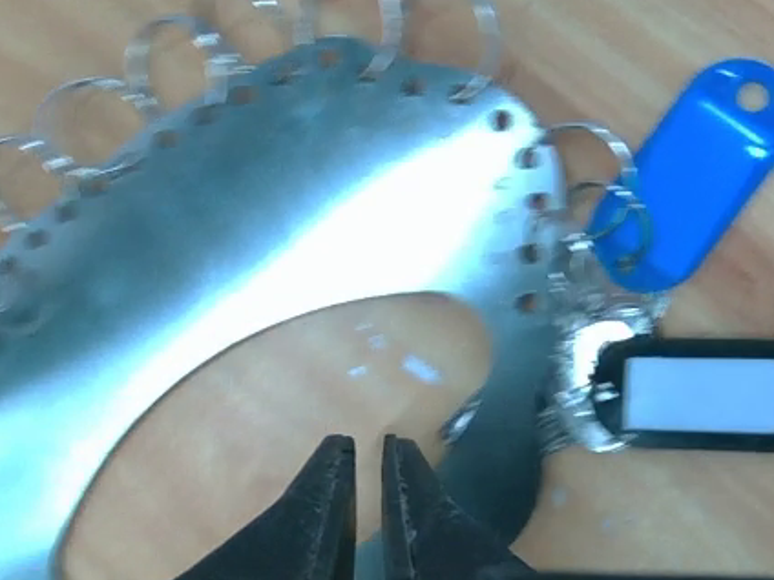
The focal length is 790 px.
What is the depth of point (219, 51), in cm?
16.9
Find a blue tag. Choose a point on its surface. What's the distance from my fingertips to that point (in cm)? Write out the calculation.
Where the fingertips would meet: pixel (336, 457), depth ≈ 14.9 cm
Blue tag: pixel (721, 137), depth ≈ 14.7 cm
Ahead = object depth − fingertip depth = 14.7 − 14.9 = -0.2 cm
Right of the fingertips ≈ 7.2 cm
Down from the fingertips ≈ -6.0 cm
Total distance = √(ahead² + right² + down²) = √((-0.2)² + 7.2² + (-6.0)²) = 9.4 cm
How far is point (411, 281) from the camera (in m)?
0.161
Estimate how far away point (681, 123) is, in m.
0.148
